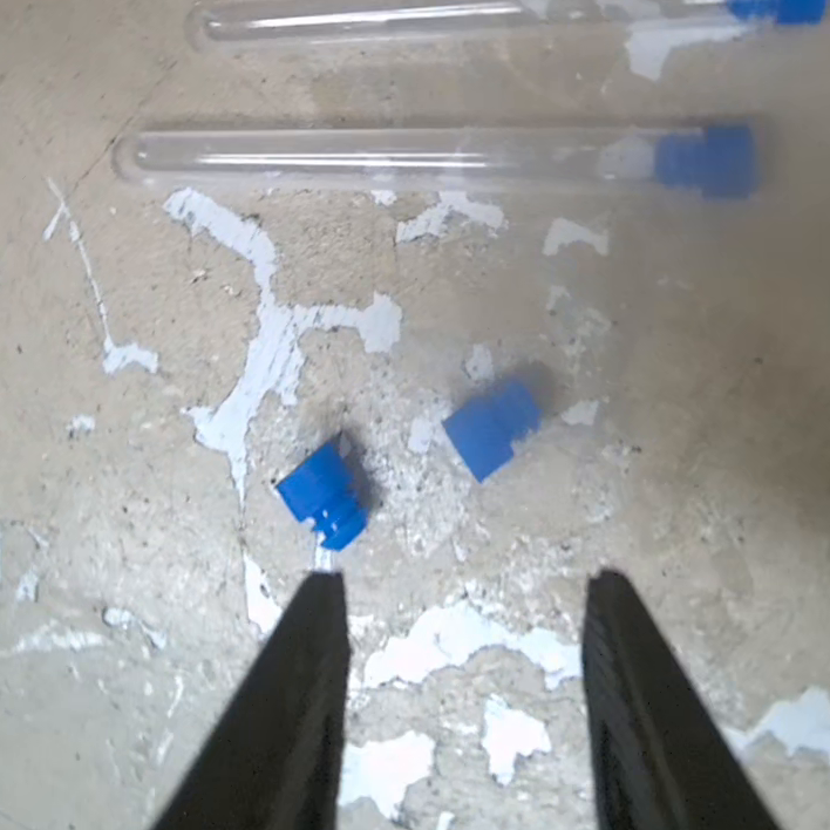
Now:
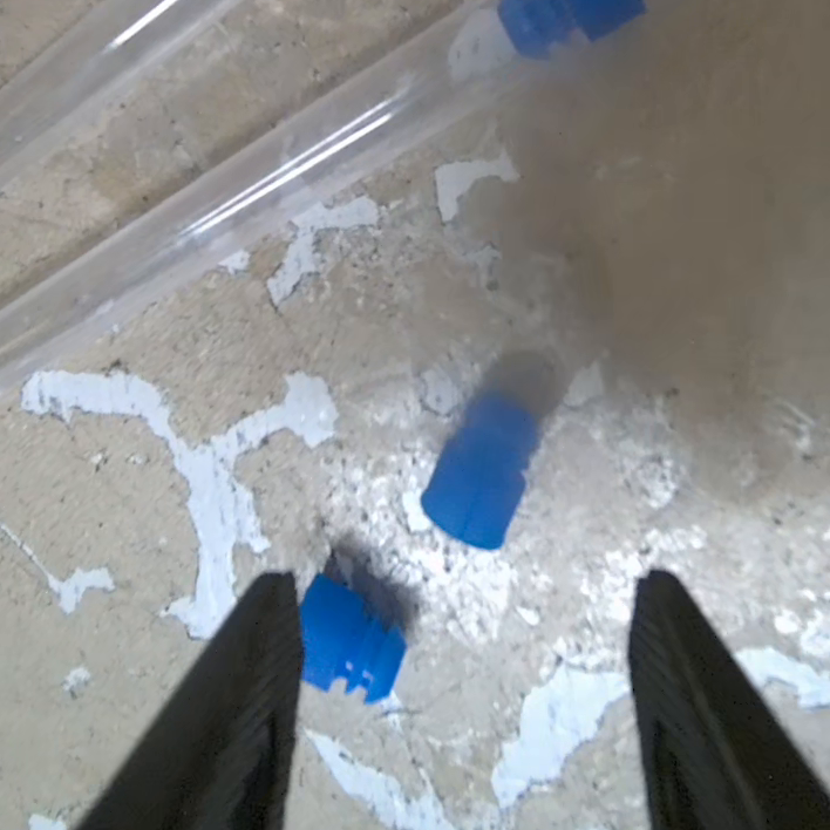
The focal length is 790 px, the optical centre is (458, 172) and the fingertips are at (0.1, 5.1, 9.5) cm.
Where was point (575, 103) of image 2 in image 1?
[668, 229]
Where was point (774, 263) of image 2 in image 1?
[742, 401]
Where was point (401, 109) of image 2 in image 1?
[554, 167]
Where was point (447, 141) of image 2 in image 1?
[573, 203]
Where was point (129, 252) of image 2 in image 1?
[311, 147]
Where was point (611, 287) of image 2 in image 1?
[630, 358]
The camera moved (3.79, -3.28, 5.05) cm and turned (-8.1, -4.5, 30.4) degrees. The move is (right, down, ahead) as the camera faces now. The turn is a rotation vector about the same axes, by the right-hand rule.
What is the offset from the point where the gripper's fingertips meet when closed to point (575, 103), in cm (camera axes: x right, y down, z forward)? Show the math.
In image 1: (668, 229)
Lens distortion: small
With the camera's turn undone = (668, 229) rotated by (8.1, 4.5, -30.4) degrees = (706, -12)
Parallax in x = 706 − 575 = 131 px
Pixels from centre = 706 − 458 = 248 px
Depth = (focal length × move right − pixels from centre × move ahead) ÷ parallax = (790 × 3.79 − 248 × 5.05) ÷ 131 = (2994.1 − 1252.4) ÷ 131 = 1741.7 ÷ 131 = 13.3 cm
Right of the camera = (x − centre x) × depth ÷ focal length = (575 − 458) × 13.3 ÷ 790 = 2.0 cm
Down from the camera = (y − centre y) × depth ÷ focal length = (103 − 172) × 13.3 ÷ 790 = -1.2 cm
From the fingertips = (right, down, depth) − fingertips = (2.0, -1.2, 13.3) − (0.1, 5.1, 9.5) = (1.9, -6.3, 3.8) cm
Between the fingers? no
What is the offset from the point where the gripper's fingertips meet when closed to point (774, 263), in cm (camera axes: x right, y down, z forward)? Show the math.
In image 1: (742, 401)
Lens distortion: small
With the camera's turn undone = (742, 401) rotated by (8.1, 4.5, -30.4) degrees = (857, 102)
Parallax in y = 102 − 263 = -161 px
Pixels from centre = 102 − 172 = -70 px
Depth = (focal length × move down − pixels from centre × move ahead) ÷ parallax = (790 × (-3.28) − (-70) × 5.05) ÷ (-161) = (-2591.2 − (-353.5)) ÷ (-161) = -2237.7 ÷ (-161) = 13.9 cm
Right of the camera = (x − centre x) × depth ÷ focal length = (774 − 458) × 13.9 ÷ 790 = 5.6 cm
Down from the camera = (y − centre y) × depth ÷ focal length = (263 − 172) × 13.9 ÷ 790 = 1.6 cm
From the fingertips = (right, down, depth) − fingertips = (5.6, 1.6, 13.9) − (0.1, 5.1, 9.5) = (5.5, -3.5, 4.4) cm
Between the fingers? no
